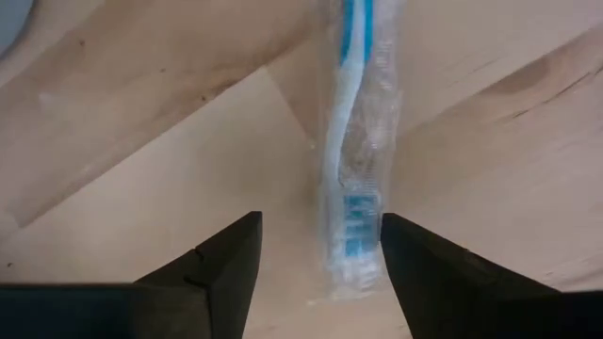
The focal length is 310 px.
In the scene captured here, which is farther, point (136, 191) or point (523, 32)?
point (136, 191)

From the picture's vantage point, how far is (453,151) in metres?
0.11

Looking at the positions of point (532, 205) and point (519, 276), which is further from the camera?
point (532, 205)

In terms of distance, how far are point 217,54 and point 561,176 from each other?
0.13 m

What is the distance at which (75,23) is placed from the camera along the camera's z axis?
10.5cm

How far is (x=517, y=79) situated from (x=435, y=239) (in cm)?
6.7

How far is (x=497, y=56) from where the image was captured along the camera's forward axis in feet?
0.34

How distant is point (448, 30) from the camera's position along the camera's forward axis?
0.10 m

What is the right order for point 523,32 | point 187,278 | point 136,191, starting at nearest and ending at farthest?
point 187,278, point 523,32, point 136,191

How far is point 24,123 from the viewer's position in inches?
4.58

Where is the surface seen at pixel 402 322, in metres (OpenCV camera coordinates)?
(0.047, 0.068, 0.136)

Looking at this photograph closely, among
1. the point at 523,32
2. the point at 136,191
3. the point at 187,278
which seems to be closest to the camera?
the point at 187,278

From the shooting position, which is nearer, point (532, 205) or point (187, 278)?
point (187, 278)

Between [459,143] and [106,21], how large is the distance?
0.434 ft

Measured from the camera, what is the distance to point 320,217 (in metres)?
0.12

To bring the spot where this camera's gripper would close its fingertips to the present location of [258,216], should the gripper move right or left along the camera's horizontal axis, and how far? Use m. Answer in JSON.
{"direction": "left", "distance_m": 0.024}

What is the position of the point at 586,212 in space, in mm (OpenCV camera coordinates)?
(111, 16, 116)

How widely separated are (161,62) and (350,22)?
67 millimetres

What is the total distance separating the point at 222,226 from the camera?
0.412ft

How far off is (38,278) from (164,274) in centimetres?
12.2

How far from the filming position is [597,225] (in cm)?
11.8

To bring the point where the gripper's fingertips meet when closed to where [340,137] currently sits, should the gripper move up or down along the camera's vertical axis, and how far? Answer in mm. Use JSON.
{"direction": "up", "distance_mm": 31}

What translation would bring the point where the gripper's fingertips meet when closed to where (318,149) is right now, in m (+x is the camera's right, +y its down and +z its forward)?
(-0.003, -0.027, 0.005)

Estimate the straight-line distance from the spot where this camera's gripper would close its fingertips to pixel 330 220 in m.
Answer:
0.01

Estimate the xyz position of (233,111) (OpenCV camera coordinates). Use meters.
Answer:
(-0.024, -0.022, 0.112)

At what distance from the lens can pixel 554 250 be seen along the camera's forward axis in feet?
0.40

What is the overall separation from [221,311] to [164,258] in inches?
3.06
